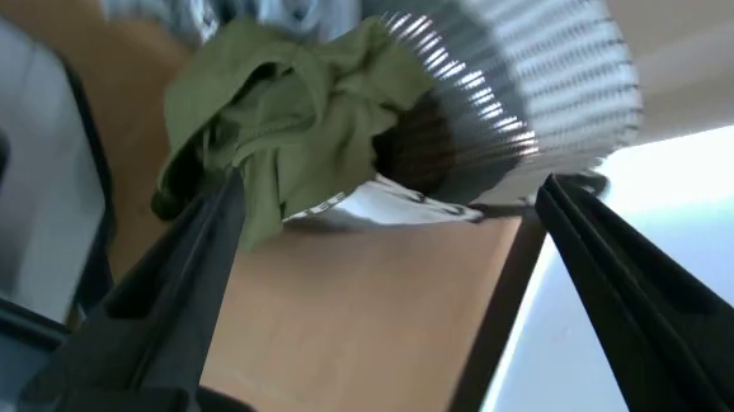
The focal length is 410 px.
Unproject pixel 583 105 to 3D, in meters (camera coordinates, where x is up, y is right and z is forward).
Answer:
(0.137, 0.296, 0.565)

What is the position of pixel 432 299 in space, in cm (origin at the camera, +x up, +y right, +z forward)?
(-19.8, 13.8, 86.8)

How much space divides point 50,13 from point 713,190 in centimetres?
107.7

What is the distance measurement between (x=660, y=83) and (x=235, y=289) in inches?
32.37

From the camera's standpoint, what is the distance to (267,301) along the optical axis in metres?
0.712

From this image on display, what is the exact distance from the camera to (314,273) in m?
0.748

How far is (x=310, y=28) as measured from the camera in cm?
33.8

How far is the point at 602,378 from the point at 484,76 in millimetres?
547

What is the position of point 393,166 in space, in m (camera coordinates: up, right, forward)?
(0.073, 0.050, 0.785)

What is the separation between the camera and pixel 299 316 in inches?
28.85

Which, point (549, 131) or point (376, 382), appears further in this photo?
point (376, 382)

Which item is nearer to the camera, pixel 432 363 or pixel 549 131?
pixel 549 131

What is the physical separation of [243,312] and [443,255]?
424 mm

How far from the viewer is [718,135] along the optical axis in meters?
0.718

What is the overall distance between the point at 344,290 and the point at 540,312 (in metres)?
0.416

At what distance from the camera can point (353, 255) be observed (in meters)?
0.787

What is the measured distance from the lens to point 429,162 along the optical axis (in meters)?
0.765

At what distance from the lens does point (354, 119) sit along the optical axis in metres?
0.287

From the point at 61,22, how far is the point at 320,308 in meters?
0.608

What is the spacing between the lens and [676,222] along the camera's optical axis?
2.336 feet

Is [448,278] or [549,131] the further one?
[448,278]
